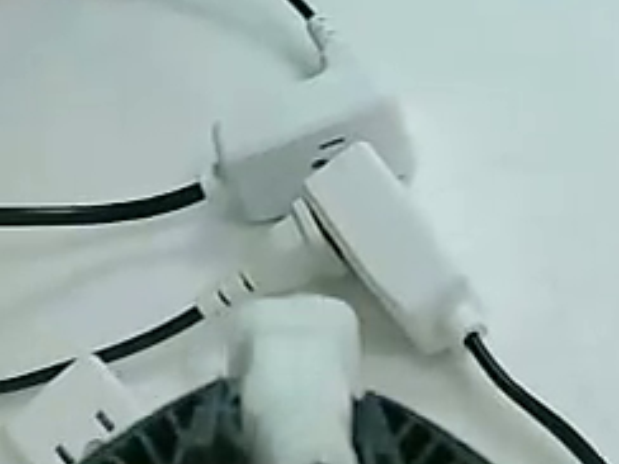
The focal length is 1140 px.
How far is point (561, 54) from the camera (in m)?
0.34
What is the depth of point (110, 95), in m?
0.37
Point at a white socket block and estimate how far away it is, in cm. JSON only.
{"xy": [69, 409], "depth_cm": 27.5}
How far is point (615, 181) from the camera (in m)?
0.30
